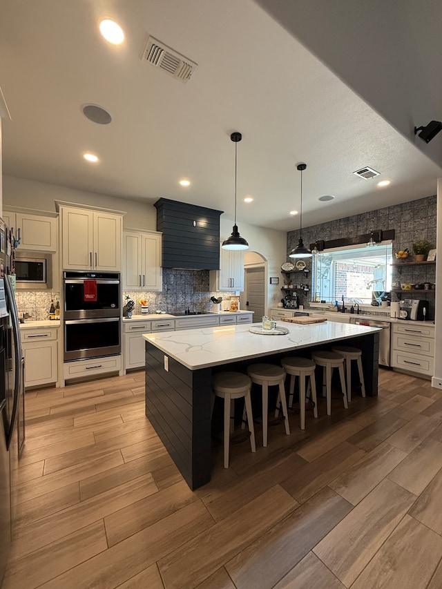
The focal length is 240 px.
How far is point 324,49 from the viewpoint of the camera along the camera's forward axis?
5.35 feet

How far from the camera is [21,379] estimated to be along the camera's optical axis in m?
1.74

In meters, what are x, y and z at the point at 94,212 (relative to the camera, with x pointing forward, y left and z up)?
(3.55, 1.85, 1.21)

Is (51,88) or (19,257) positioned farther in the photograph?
(19,257)

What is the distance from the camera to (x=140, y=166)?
10.1 ft

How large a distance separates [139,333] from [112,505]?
8.46 ft

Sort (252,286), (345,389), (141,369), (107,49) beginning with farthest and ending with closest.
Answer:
(252,286), (141,369), (345,389), (107,49)

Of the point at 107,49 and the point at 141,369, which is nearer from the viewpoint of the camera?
the point at 107,49

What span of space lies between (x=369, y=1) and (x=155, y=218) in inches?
144

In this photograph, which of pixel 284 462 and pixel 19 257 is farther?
pixel 19 257

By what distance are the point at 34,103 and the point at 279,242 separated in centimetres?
538

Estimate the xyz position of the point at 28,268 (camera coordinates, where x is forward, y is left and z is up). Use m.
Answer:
(3.30, 2.62, 0.35)

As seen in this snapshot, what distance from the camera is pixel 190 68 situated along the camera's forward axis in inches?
66.9

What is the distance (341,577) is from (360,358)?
2203 mm

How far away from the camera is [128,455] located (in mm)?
1990

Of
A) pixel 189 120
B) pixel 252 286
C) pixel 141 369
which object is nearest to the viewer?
pixel 189 120

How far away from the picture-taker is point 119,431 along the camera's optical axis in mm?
2316

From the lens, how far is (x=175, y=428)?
188 cm

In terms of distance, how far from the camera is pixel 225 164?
3035 millimetres

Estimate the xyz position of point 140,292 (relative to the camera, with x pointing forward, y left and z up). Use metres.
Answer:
(4.46, 1.48, 0.04)

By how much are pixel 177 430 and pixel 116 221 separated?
313cm

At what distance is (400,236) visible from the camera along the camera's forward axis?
4.35m

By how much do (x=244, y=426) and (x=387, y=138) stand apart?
3205mm
